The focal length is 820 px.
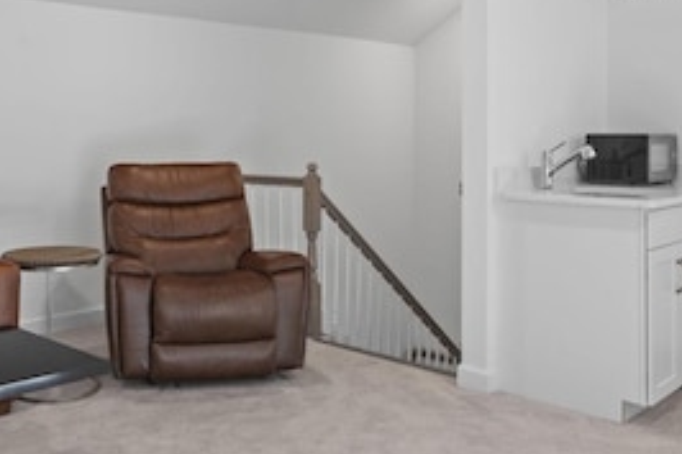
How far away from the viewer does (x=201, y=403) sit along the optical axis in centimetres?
364

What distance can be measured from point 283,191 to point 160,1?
1725mm

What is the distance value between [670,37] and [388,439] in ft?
9.23

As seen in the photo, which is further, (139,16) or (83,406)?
(139,16)

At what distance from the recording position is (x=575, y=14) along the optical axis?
4.67 meters

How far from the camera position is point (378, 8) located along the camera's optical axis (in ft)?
21.1

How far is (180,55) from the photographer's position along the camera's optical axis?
539 centimetres

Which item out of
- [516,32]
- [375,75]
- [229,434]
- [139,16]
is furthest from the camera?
[375,75]

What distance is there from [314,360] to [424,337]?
9.65ft

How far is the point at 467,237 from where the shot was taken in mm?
4090

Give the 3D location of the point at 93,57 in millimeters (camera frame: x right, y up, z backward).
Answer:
(-1540, 1052, -4853)

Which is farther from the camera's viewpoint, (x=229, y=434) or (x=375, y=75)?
(x=375, y=75)

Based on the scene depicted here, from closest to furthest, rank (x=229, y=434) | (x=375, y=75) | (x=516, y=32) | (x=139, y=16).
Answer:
(x=229, y=434)
(x=516, y=32)
(x=139, y=16)
(x=375, y=75)

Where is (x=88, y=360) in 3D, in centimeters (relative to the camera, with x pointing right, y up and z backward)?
(-77, -41, -244)

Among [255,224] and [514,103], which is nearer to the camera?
[514,103]

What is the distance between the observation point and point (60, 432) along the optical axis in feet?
10.5

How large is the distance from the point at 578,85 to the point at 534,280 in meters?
1.29

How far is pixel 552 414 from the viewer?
12.7ft

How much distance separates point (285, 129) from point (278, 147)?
6.1 inches

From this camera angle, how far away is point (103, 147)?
197 inches

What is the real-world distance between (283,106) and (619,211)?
10.0ft

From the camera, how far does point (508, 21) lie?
4.07m

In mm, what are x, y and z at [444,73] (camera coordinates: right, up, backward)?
(846, 1336, -7244)
